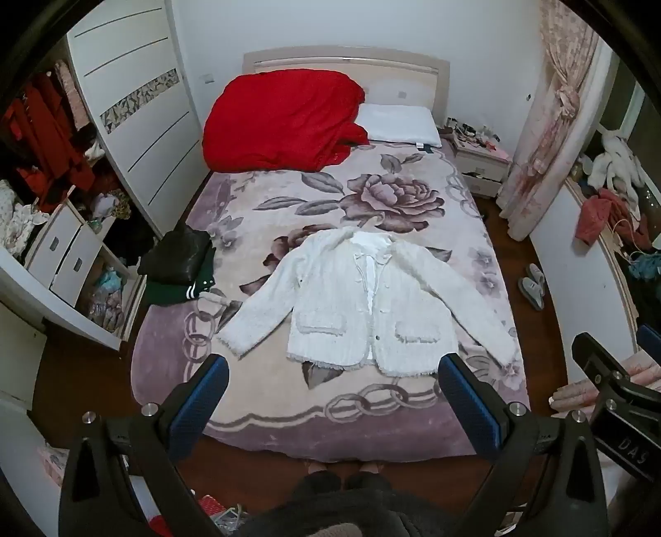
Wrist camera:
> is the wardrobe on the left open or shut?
open
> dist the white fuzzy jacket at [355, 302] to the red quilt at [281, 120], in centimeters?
96.7 centimeters
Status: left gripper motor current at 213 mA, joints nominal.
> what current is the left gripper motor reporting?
The left gripper motor is reporting 213 mA.
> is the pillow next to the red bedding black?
no, it's white
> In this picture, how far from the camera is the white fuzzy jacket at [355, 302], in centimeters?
77.1 centimeters
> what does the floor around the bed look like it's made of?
dark brown wood
